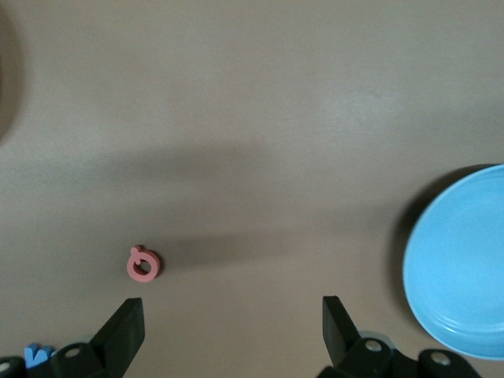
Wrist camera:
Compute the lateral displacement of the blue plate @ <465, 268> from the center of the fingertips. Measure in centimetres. 23.0 cm right
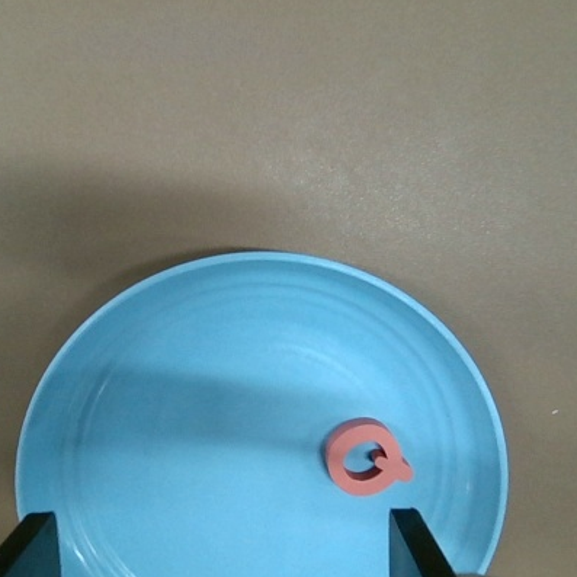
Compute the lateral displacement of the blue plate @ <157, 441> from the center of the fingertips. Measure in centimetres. 3.3 cm left
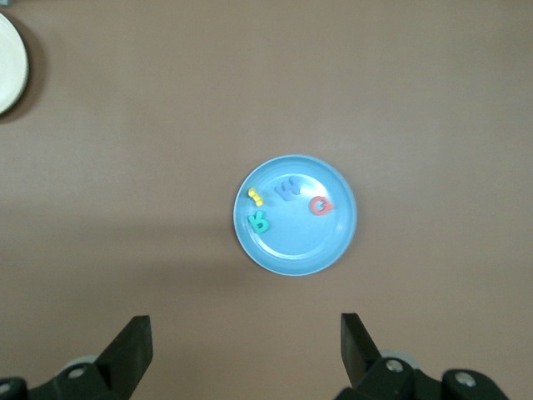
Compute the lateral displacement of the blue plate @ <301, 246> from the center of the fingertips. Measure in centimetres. 7.0 cm right
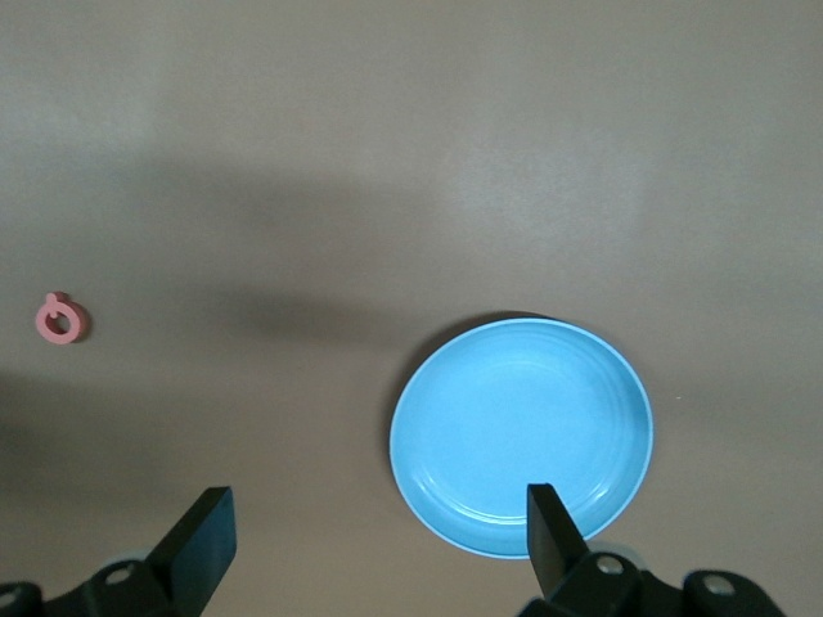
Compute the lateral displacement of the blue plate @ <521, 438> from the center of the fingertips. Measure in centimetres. 9.8 cm right
